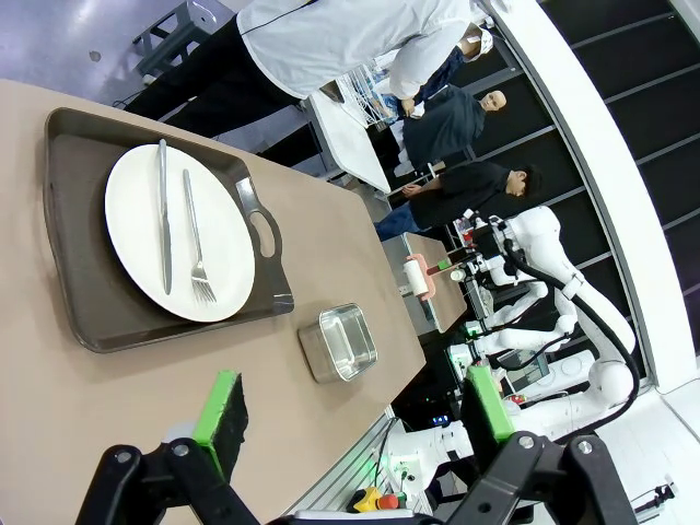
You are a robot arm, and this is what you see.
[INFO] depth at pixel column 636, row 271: 3.5 metres
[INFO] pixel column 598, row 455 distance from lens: 0.1 metres
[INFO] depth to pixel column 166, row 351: 0.4 metres
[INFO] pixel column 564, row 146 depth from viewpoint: 3.8 metres
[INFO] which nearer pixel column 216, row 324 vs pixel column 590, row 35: pixel column 216, row 324
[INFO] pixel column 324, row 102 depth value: 1.4 metres
